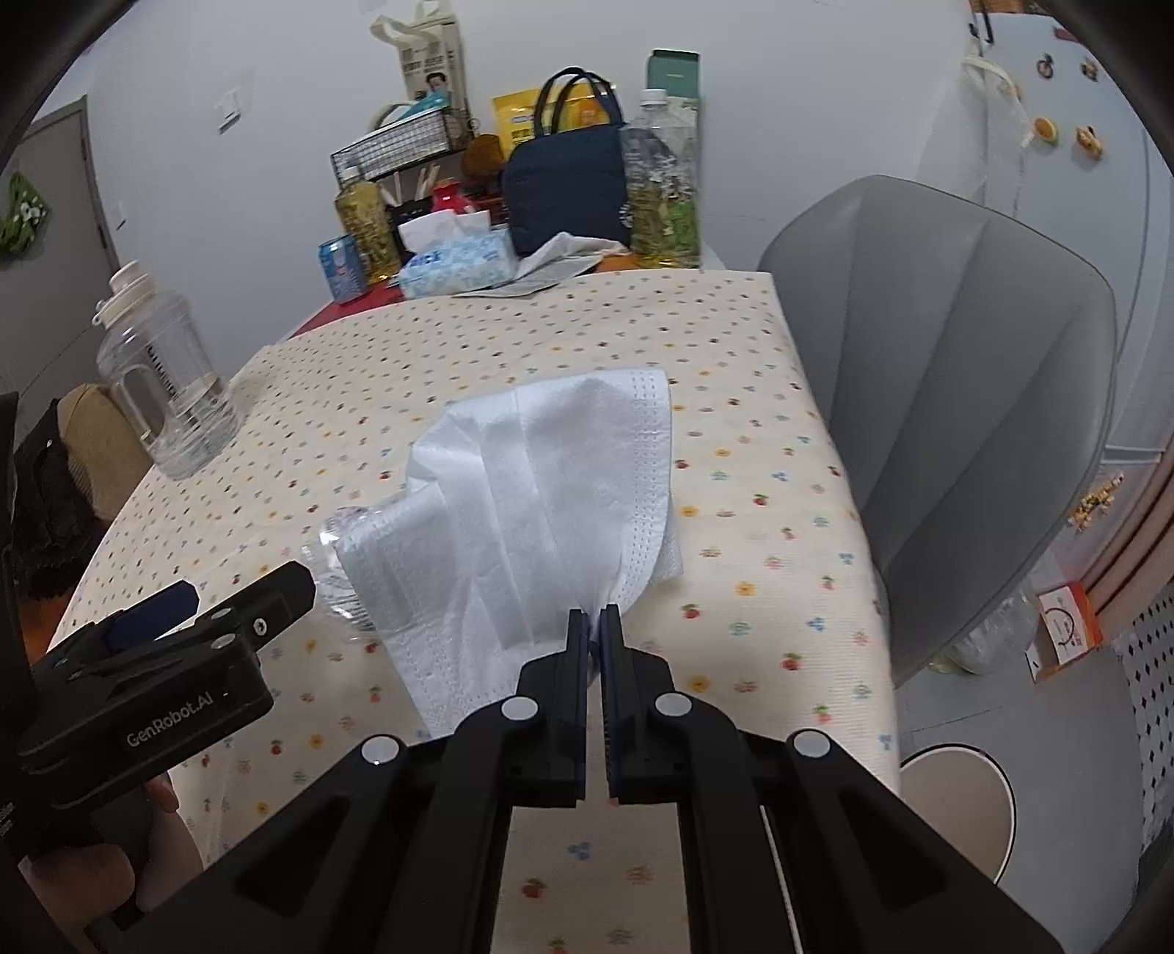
For a grab at the centre of this view, which way should the robot correct to get the grey chair at [969, 412], right or left?
right
If I poke the left side of the grey chair at [969, 412], as seen in the image, does it move closer to the white paper tissue at [544, 507]?
no
